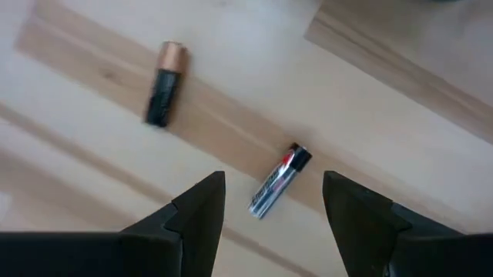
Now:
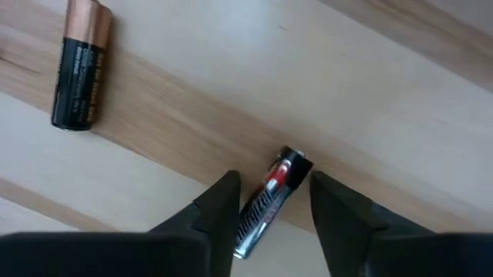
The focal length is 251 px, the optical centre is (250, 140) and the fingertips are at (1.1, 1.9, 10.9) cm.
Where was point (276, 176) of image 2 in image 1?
[288, 160]
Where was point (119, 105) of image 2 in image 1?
[184, 112]
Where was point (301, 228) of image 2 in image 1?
[302, 203]
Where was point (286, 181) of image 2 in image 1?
[292, 165]
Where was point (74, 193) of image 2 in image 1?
[152, 172]
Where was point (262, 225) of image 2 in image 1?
[273, 195]
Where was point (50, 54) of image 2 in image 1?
[145, 77]
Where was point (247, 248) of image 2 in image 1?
[262, 212]
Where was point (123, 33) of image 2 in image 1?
[193, 65]
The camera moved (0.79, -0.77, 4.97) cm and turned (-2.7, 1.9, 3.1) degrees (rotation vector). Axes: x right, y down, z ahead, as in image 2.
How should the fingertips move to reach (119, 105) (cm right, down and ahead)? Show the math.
Same point in image 1: (184, 112)
Lens distortion: small
Without the rotation = (184, 112) rotated by (2.7, -1.9, -3.1) degrees = (173, 104)
Shift in x = 173 - 119 = 54 px
Pixels from centre = 173 - 250 = -77 px
Depth = (focal length * move right - pixels from centre * move ahead) / shift = (251 * 0.79 - (-77) * 4.97) / 54 = (198.29 - (-382.69)) / 54 = 580.98 / 54 = 10.8 cm
Right of the camera = (x - centre x) * depth / focal length = (119 - 250) * 10.8 / 251 = -5.6 cm
Down from the camera = (y - centre y) * depth / focal length = (105 - 140) * 10.8 / 251 = -1.5 cm
From the fingertips = (right, down, depth) - fingertips = (-5.6, -1.5, 10.8) - (1.1, 1.9, 10.9) = (-6.7, -3.4, -0.1) cm
Would closing now pinch that exact spot? no
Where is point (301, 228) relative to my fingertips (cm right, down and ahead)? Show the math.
Same point in image 1: (302, 203)
Lens distortion: small
Without the rotation = (302, 203) rotated by (2.7, -1.9, -3.1) degrees = (296, 188)
Shift in y = 188 - 228 = -40 px
Pixels from centre = 188 - 140 = 48 px
Depth = (focal length * move down - pixels from centre * move ahead) / shift = (251 * (-0.77) - 48 * 4.97) / (-40) = (-193.27 - 238.56) / (-40) = -431.83 / (-40) = 10.8 cm
Right of the camera = (x - centre x) * depth / focal length = (301 - 250) * 10.8 / 251 = 2.2 cm
Down from the camera = (y - centre y) * depth / focal length = (228 - 140) * 10.8 / 251 = 3.8 cm
From the fingertips = (right, down, depth) - fingertips = (2.2, 3.8, 10.8) - (1.1, 1.9, 10.9) = (1.1, 1.9, -0.1) cm
Would closing now pinch that exact spot? no
